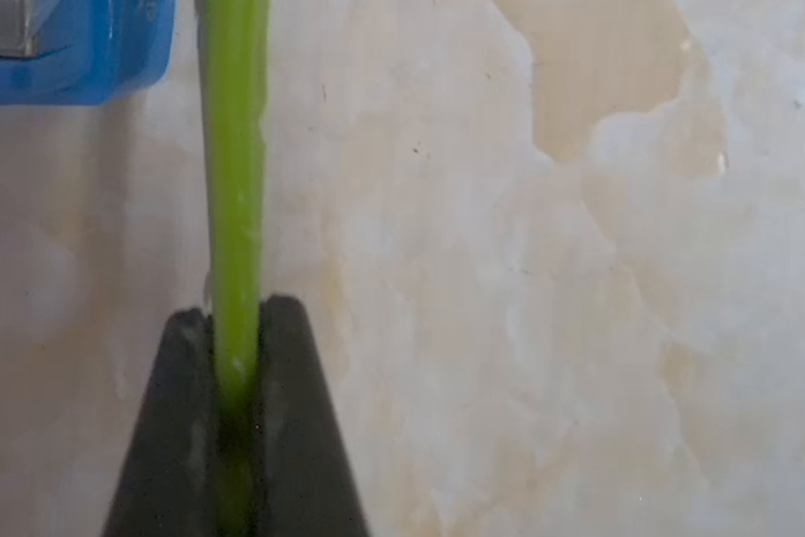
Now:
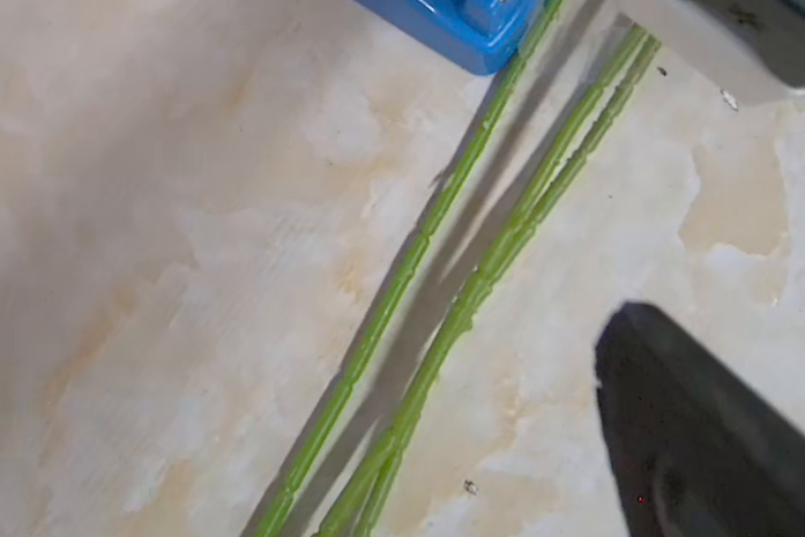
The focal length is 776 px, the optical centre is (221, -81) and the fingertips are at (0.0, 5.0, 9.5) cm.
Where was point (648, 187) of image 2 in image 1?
[461, 96]
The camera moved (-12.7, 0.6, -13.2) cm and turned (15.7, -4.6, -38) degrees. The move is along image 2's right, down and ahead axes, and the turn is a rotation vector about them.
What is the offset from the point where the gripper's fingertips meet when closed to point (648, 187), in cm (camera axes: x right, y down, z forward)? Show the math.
Match in image 1: (461, 96)
Lens distortion: small
With the camera's turn undone = (461, 96) rotated by (-15.7, 4.6, 38) degrees = (301, 490)
Disparity in x = 301 - 648 = -347 px
Pixels from centre = 301 - 221 = 80 px
Depth = (focal length * move right - pixels from centre * move ahead) / disparity = (776 * (-12.7) - 80 * (-13.2)) / (-347) = (-9855.2 - (-1056)) / (-347) = -8799.2 / (-347) = 25.4 cm
Right of the camera: about 14.0 cm
Down from the camera: about 8.2 cm
Offset = (right, down, depth) - fingertips = (14.0, 8.2, 25.4) - (0.0, 5.0, 9.5) = (14.0, 3.2, 15.9) cm
Would the fingertips close on that exact spot? no
